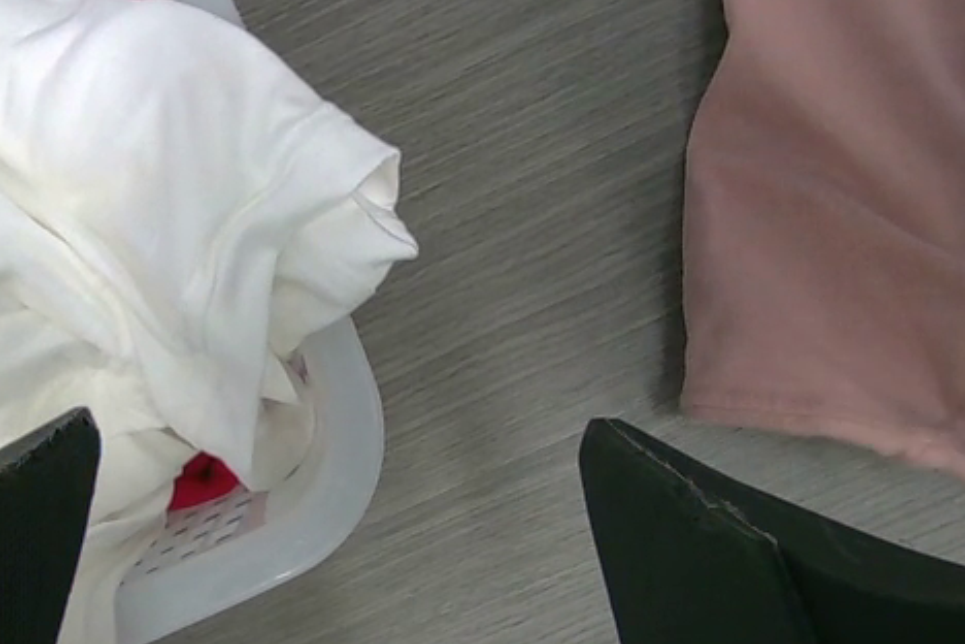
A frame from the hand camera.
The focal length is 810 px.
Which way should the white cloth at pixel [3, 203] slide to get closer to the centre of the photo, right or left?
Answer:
right
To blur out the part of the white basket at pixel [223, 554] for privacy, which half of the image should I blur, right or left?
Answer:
left
